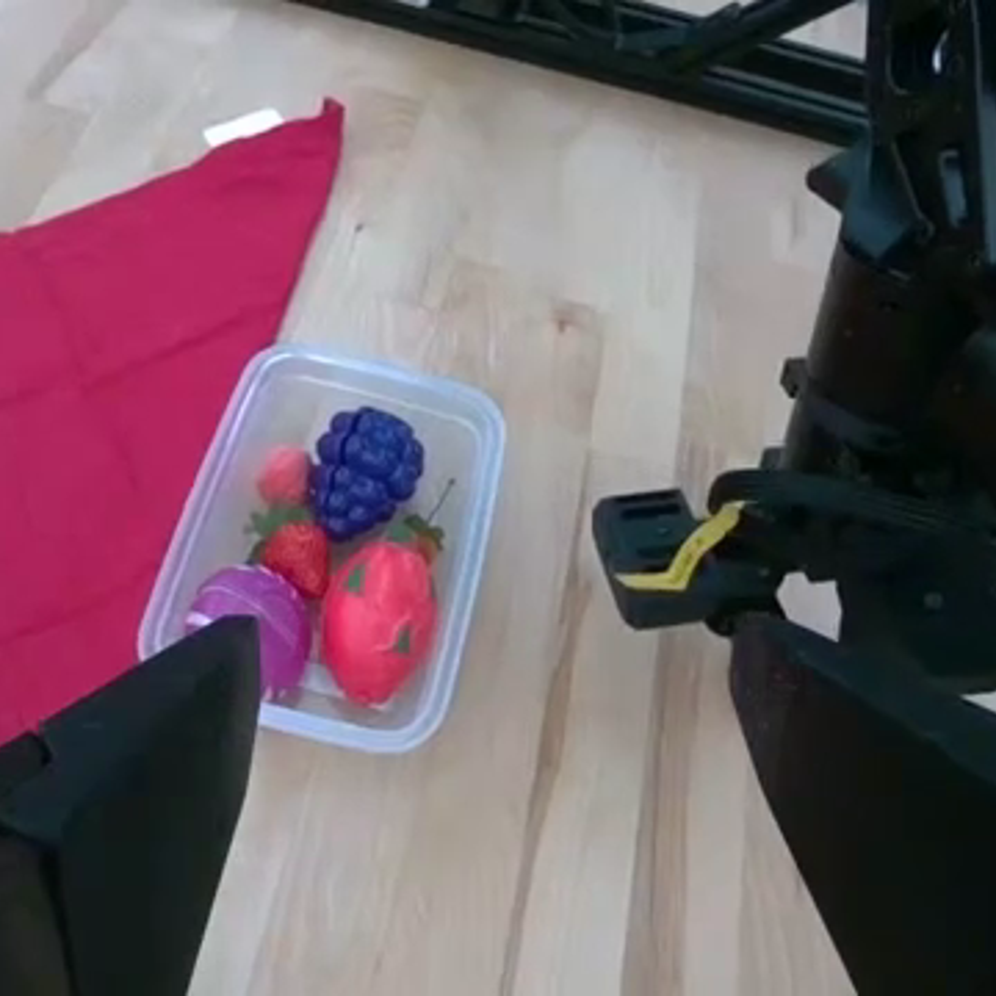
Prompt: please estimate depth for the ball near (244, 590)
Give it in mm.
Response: The ball near (244, 590) sits about 358 millimetres away.

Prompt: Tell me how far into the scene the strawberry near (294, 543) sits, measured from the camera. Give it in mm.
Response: It's 388 millimetres away.

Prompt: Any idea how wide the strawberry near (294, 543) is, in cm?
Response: Just about 3.3 centimetres.

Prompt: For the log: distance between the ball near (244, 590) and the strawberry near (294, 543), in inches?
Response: approx 1.5 inches

